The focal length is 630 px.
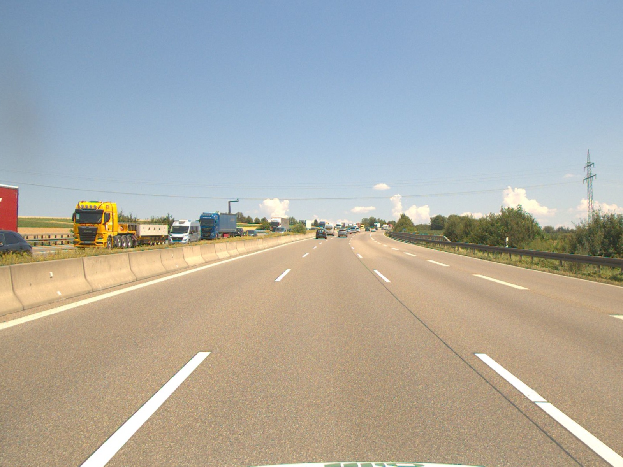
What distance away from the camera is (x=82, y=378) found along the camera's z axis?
22.1 ft

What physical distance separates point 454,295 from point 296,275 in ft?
25.6

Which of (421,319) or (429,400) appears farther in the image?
(421,319)

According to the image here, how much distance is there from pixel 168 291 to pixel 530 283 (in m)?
11.3

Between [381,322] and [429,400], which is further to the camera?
[381,322]

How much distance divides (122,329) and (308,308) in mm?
4162

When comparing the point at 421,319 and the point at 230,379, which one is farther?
the point at 421,319

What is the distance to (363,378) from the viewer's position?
6726 millimetres

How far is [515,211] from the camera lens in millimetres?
50528

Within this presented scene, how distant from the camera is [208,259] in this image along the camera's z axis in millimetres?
30338

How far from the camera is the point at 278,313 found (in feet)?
39.7

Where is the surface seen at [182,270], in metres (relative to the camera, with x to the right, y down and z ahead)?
(-4.97, 1.37, 24.58)

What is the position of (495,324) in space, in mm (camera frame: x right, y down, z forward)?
(3235, 1521, 10927)

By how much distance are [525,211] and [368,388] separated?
47.6 metres

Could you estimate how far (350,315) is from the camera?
11942 millimetres

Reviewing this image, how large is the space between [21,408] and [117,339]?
3.48m

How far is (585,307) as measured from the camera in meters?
13.3

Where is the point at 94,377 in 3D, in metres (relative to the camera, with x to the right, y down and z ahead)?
(-2.28, 1.45, 6.74)

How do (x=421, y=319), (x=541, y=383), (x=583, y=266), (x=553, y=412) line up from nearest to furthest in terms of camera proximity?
(x=553, y=412) → (x=541, y=383) → (x=421, y=319) → (x=583, y=266)

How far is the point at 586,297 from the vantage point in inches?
607

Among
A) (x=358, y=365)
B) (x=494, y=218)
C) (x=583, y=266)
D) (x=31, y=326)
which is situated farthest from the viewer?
(x=494, y=218)

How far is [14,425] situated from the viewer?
5084mm

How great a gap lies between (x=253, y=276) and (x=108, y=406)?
1573 cm
